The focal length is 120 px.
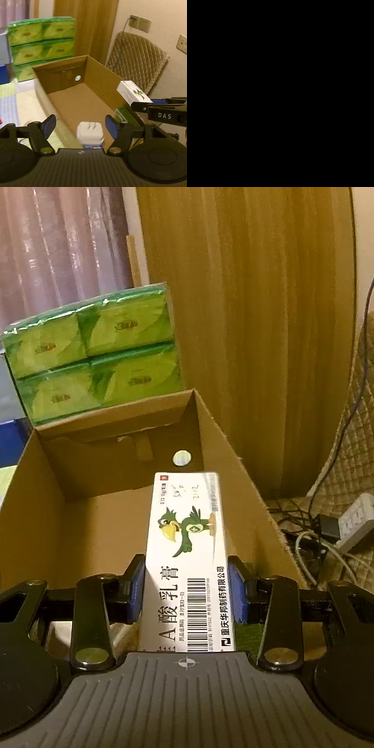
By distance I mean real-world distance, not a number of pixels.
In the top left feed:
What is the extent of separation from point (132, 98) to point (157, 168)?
0.194 meters

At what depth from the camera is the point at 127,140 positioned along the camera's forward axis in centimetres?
7.4

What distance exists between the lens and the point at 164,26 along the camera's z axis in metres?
0.533

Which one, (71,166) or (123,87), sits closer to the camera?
(71,166)

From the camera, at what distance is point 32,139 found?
68mm

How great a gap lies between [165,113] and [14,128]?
6.55 inches

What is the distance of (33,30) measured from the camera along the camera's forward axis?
0.336m

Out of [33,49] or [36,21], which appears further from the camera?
[33,49]

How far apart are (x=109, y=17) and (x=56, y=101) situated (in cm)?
73.9

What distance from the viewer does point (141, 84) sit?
723 millimetres

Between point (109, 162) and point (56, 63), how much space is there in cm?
35.2

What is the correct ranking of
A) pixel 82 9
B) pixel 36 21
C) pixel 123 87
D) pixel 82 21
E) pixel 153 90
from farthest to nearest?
1. pixel 153 90
2. pixel 82 21
3. pixel 82 9
4. pixel 36 21
5. pixel 123 87

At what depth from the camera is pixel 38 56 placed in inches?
16.11

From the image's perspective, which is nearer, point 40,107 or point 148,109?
point 148,109

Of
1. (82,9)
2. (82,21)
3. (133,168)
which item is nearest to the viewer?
(133,168)

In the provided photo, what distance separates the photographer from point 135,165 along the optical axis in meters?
0.049

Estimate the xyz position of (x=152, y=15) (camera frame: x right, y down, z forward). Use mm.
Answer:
(395, -491, 561)

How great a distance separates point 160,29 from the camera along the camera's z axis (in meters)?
0.565

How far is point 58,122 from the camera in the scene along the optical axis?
22.4 centimetres

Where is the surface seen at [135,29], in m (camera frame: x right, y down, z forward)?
(0.306, -0.446, 0.705)

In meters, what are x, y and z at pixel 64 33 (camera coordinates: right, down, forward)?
(-0.113, -0.237, 0.411)

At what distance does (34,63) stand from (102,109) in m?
0.323

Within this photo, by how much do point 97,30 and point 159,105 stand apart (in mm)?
780
